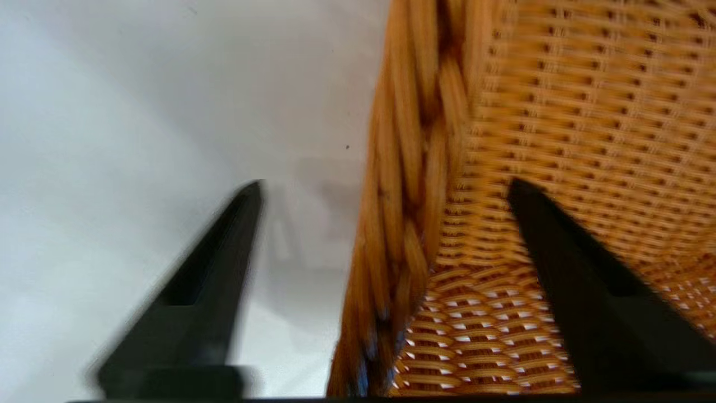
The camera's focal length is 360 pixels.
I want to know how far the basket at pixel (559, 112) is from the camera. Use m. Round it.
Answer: Approximately 0.15 m.
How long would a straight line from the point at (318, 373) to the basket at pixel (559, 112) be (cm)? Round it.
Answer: It's about 20 cm.
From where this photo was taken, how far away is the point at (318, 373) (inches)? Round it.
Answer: It's about 9 in away.
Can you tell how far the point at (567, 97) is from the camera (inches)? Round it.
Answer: Maybe 6 in.
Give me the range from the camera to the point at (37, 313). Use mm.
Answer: That's 157 mm.
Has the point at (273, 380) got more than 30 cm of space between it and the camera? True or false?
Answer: False.
